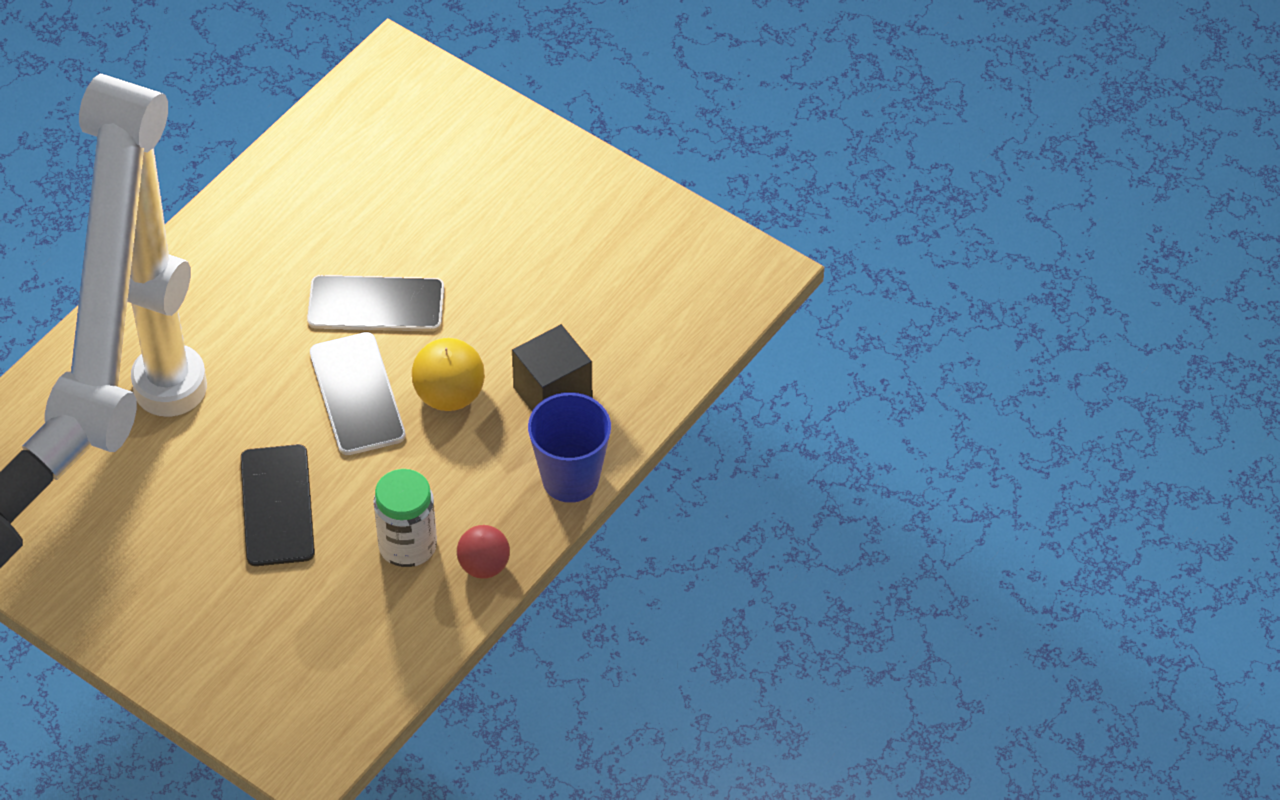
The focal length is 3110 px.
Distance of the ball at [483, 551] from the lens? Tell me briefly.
The depth is 10.7ft.
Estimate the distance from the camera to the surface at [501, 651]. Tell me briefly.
It's roughly 14.3ft from the lens.
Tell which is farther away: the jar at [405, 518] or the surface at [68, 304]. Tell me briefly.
That would be the surface at [68, 304].
